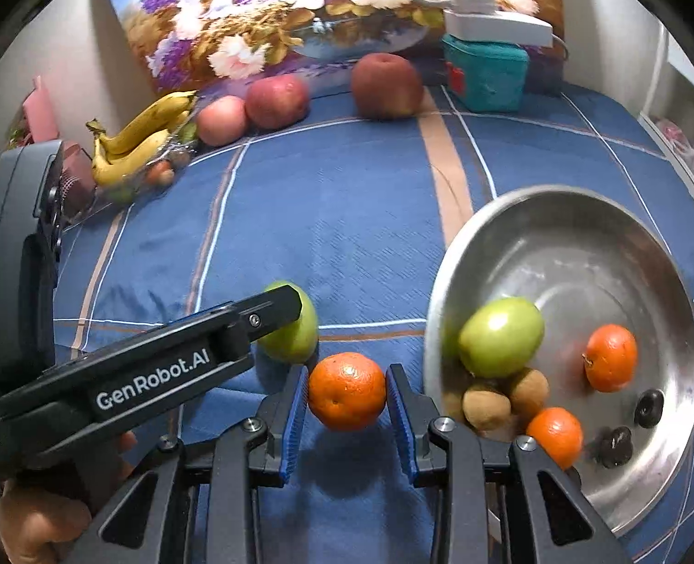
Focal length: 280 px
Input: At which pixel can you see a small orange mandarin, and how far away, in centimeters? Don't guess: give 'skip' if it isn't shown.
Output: 348,391, 10.5 centimeters
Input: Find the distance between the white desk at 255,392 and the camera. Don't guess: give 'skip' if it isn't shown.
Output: skip
